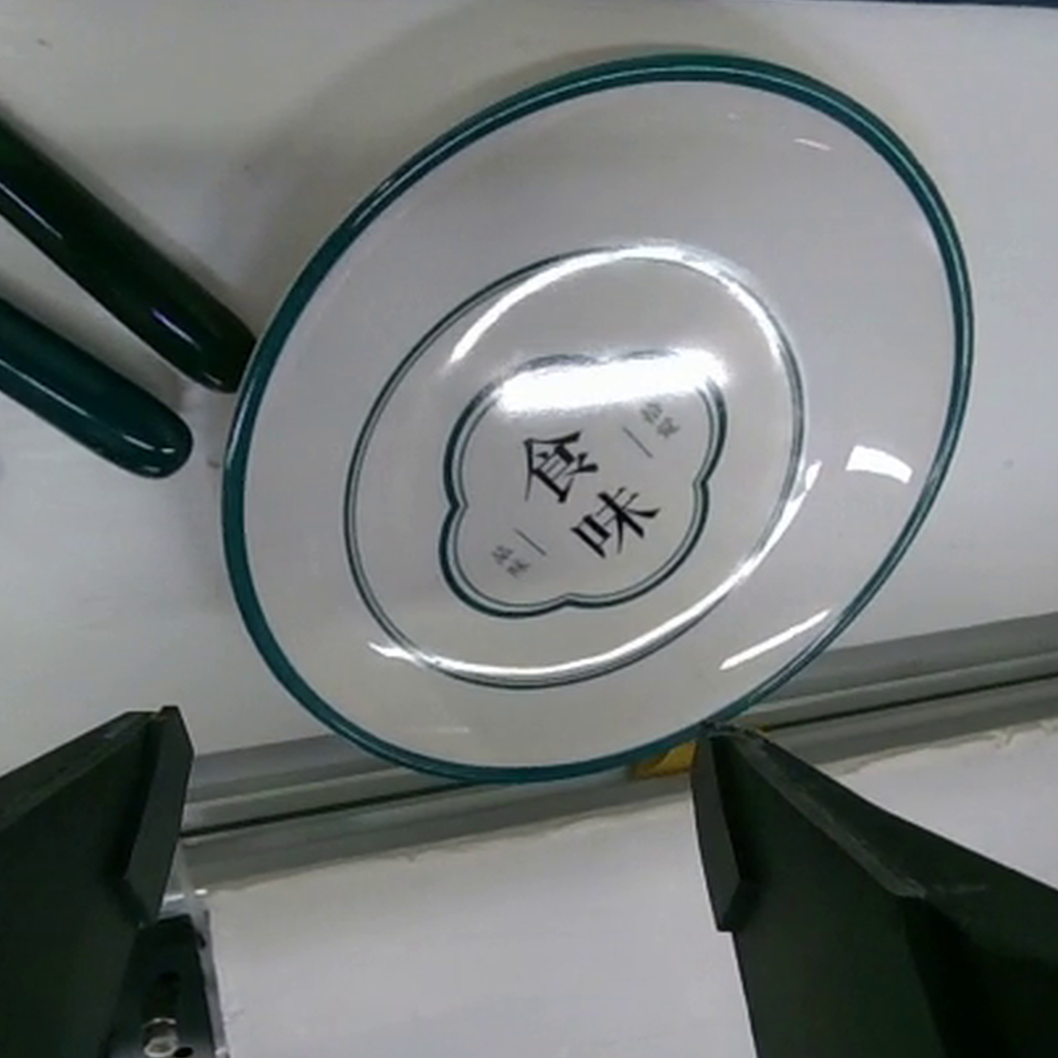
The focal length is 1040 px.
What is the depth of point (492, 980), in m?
0.36
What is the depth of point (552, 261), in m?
0.22
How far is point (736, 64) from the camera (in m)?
0.19
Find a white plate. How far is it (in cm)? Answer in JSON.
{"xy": [599, 413], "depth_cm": 24.0}
